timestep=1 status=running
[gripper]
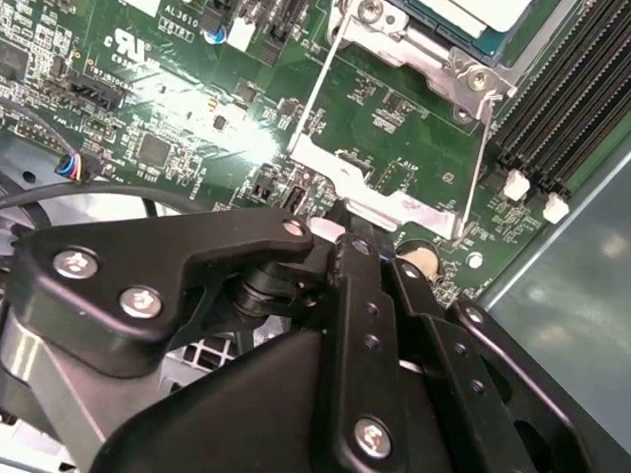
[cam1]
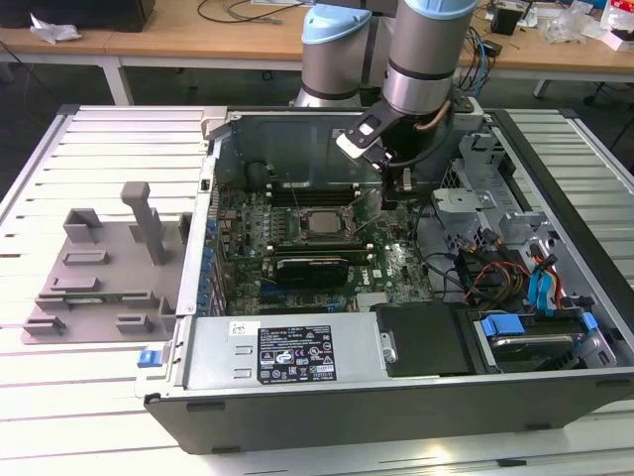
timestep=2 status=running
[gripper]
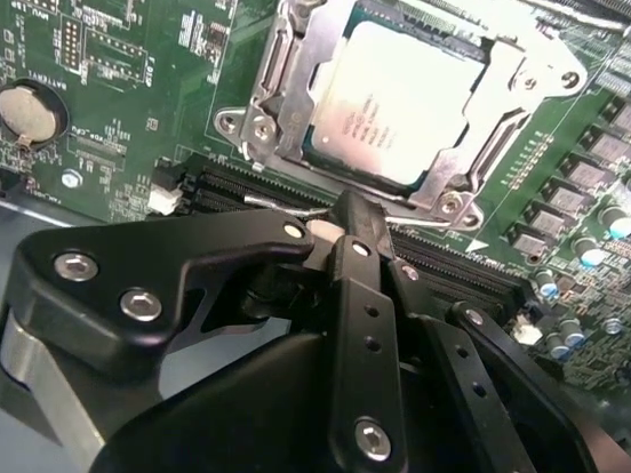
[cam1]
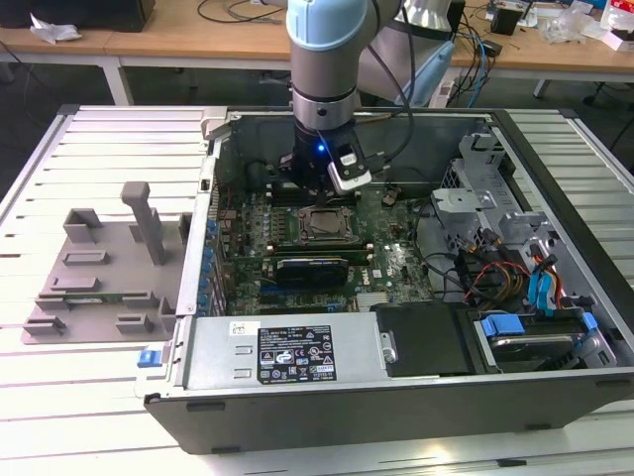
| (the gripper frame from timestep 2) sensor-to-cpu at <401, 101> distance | 14 cm |
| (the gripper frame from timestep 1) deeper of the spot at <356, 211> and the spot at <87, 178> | the spot at <87, 178> |
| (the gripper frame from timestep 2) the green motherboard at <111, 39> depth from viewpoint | 15 cm |
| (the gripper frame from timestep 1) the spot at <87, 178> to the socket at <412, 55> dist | 13 cm |
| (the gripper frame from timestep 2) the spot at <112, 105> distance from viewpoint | 16 cm |
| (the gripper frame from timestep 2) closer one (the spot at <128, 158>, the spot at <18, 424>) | the spot at <18, 424> |
